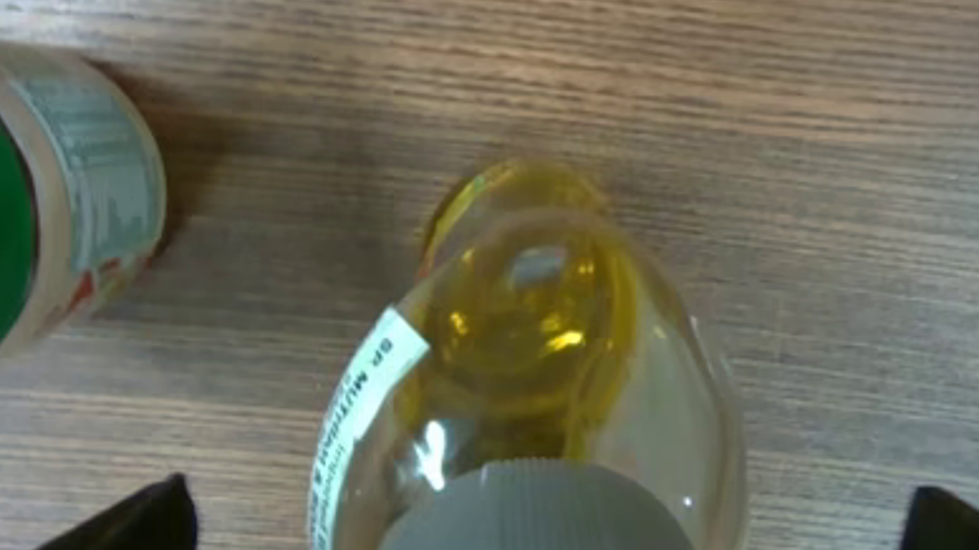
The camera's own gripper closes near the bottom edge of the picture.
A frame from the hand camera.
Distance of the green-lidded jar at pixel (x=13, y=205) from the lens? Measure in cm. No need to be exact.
13 centimeters
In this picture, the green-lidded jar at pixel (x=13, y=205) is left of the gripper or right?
left
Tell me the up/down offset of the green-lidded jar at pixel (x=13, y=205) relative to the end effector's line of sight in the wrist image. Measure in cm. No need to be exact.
2 centimeters up
